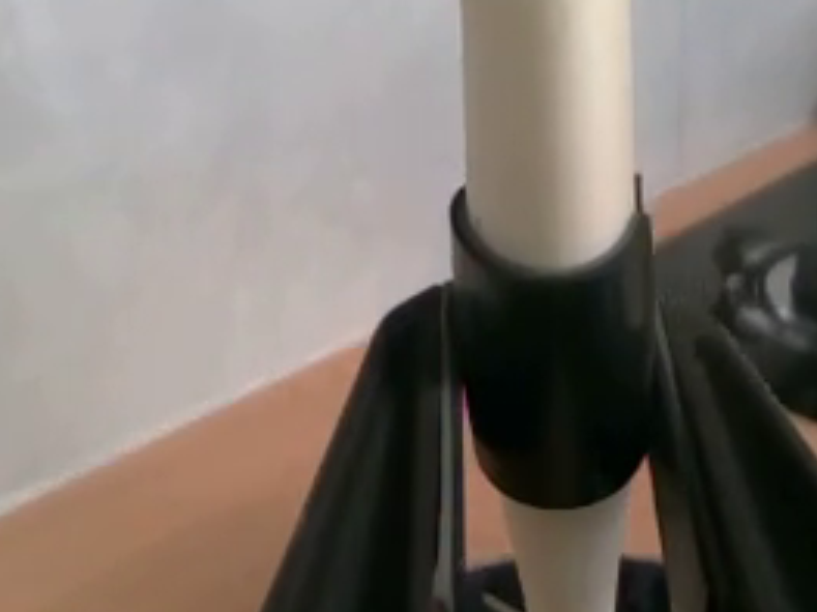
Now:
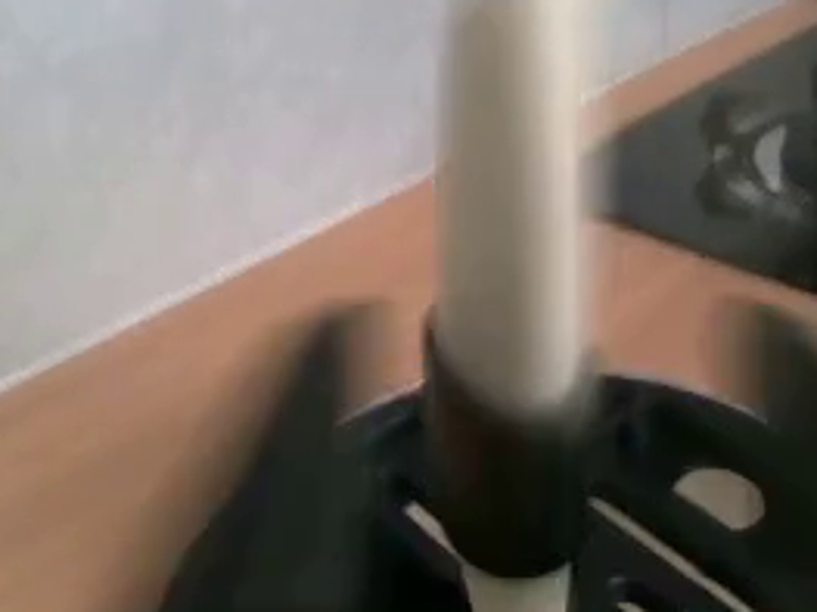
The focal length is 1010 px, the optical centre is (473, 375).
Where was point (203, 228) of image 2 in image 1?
[239, 339]
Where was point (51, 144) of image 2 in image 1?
[104, 260]
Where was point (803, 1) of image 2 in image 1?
[810, 133]
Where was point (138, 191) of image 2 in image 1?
[181, 304]
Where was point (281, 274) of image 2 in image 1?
[311, 386]
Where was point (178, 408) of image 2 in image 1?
[212, 517]
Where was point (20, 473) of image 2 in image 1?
[58, 577]
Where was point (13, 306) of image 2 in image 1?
[57, 410]
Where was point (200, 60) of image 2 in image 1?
[247, 184]
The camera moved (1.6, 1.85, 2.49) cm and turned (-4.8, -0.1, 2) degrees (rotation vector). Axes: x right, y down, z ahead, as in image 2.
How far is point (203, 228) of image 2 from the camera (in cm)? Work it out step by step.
Same point in image 1: (239, 339)
Lens distortion: small
Without the rotation = (239, 339) rotated by (4.8, 0.1, -2) degrees = (237, 262)
Parallax in x = 237 - 203 = 34 px
Pixels from centre = 237 - 473 = -236 px
Depth = (focal length * move right - pixels from centre * move ahead) / parallax = (1010 * 1.6 - (-236) * 2.49) / 34 = (1616 - (-587.64)) / 34 = 2203.64 / 34 = 64.8 cm
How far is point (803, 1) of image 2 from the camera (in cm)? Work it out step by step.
Same point in image 1: (810, 133)
Lens distortion: small
Without the rotation = (810, 133) rotated by (4.8, 0.1, -2) degrees = (810, 29)
Parallax in y = 29 - 1 = 28 px
Pixels from centre = 29 - 375 = -346 px
Depth = (focal length * move down - pixels from centre * move ahead) / parallax = (1010 * 1.85 - (-346) * 2.49) / 28 = (1868.5 - (-861.54)) / 28 = 2730.04 / 28 = 97.5 cm
